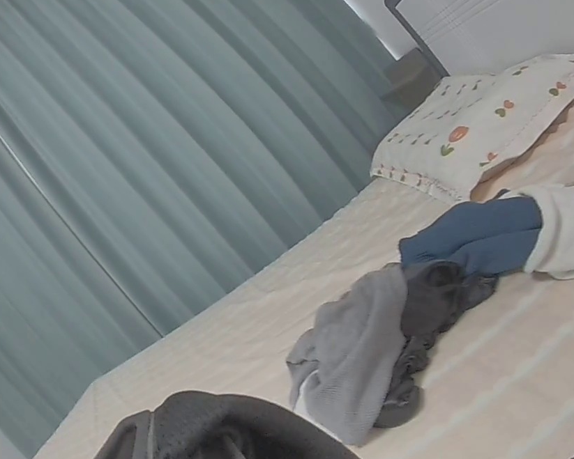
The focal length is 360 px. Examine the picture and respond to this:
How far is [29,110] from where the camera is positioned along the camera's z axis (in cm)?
144.3

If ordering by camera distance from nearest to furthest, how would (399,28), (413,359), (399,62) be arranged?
(413,359) < (399,28) < (399,62)

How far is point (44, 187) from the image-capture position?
153.2 centimetres

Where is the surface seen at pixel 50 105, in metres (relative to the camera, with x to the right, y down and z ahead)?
(-1.120, -0.632, 1.451)

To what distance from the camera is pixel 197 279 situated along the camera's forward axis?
66.68 inches

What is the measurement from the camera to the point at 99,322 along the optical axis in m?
1.70

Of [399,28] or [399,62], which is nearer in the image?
[399,28]

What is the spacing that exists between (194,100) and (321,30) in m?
0.64

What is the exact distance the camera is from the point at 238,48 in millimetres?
1498

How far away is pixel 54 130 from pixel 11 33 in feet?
2.02

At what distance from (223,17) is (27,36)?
101.5cm

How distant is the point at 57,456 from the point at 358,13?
2049 mm

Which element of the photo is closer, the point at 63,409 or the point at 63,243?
the point at 63,243

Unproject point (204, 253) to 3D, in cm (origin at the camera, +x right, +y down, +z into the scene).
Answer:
(-37.9, 11.6, 166.9)

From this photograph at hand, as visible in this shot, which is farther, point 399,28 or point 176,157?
point 176,157

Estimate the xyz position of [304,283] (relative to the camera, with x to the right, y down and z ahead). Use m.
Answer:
(0.048, 0.140, 0.962)

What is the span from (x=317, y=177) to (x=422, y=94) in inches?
21.69

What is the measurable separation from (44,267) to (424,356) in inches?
72.99

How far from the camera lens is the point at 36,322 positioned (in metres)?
1.68

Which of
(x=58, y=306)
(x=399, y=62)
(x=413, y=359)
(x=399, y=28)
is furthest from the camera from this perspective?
(x=58, y=306)

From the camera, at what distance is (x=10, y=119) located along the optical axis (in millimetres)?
1439

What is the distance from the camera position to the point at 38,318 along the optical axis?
1678 mm

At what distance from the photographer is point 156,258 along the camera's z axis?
5.436 ft
